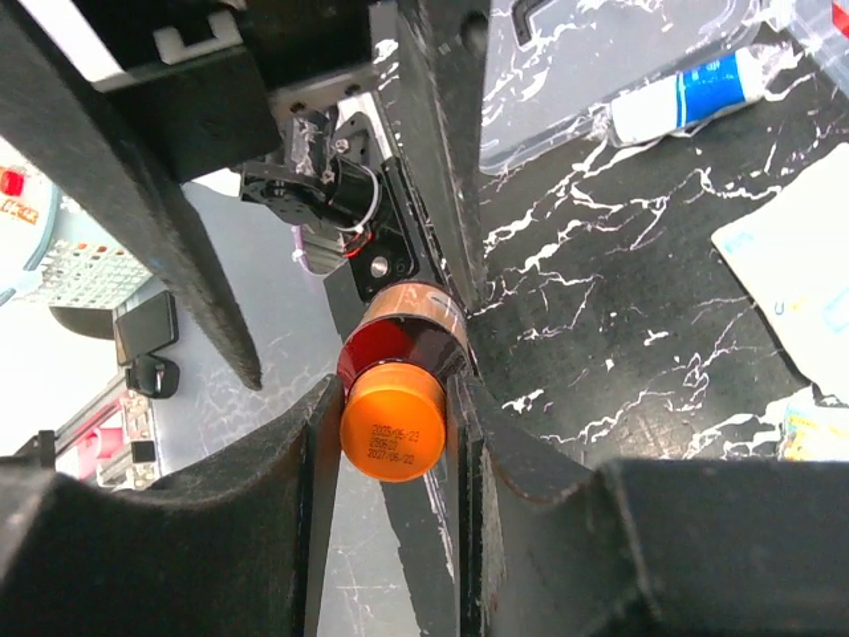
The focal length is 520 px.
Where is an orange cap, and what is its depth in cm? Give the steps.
Pixel: (393, 418)
Opposite edges: (393, 362), (393, 481)
Apparent span = 481 - 362 = 119 px
Physical span ≈ 3.2 cm
Depth = focal length * physical span / apparent span = 520 * 3.2 / 119 = 14.0 cm
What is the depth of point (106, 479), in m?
0.767
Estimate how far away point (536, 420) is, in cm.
38.2
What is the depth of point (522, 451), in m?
0.087
